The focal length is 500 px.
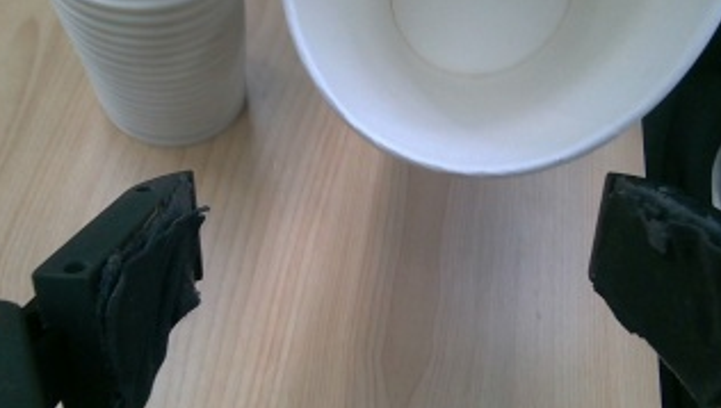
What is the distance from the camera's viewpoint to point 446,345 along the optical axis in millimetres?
230

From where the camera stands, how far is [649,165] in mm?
316

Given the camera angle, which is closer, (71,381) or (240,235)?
(71,381)

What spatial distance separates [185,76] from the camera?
0.645 feet

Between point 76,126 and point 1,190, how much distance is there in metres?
0.043

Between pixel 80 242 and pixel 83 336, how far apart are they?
0.044ft

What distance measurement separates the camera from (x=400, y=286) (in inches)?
9.30

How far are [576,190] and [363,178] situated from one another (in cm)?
12.0

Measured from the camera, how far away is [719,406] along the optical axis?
0.234 feet

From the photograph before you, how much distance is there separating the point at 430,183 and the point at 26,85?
20.9 cm

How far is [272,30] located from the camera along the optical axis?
27.9 cm

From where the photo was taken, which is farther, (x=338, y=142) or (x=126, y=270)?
(x=338, y=142)

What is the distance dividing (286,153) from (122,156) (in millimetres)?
79

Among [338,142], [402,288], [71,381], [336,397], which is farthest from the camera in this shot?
[338,142]

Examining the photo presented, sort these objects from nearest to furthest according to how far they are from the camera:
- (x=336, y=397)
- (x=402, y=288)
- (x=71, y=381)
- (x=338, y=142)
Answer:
(x=71, y=381), (x=336, y=397), (x=402, y=288), (x=338, y=142)

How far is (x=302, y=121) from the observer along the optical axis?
0.260 meters

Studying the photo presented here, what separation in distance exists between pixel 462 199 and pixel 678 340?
0.604ft

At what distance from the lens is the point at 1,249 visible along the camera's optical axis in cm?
20.8

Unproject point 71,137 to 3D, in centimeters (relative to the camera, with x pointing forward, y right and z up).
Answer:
(23.2, -13.9, 3.2)

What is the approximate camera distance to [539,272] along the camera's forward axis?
0.253m

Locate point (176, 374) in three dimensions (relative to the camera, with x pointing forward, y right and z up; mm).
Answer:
(203, -76, -71)

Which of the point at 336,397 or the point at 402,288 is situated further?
the point at 402,288

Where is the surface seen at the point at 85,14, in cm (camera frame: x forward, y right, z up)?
(16.2, -9.3, 6.4)
